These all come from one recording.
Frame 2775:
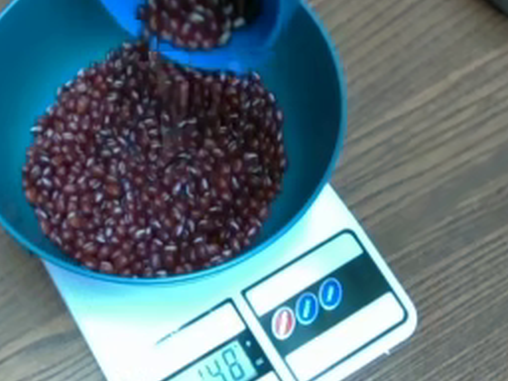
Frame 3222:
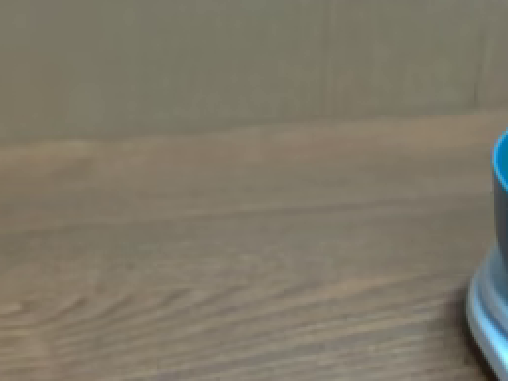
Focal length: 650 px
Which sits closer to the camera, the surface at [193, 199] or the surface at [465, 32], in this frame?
surface at [193, 199]
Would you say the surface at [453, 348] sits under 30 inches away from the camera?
yes
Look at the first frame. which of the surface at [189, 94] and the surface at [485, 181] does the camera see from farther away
surface at [485, 181]
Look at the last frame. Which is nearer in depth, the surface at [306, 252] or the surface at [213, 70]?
surface at [306, 252]
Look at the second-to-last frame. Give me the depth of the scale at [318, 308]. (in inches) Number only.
13.1
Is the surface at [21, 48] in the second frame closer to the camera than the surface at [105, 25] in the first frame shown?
no
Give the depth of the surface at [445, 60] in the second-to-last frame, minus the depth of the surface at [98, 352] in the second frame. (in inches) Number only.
2.9
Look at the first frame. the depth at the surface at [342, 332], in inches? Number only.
13.0
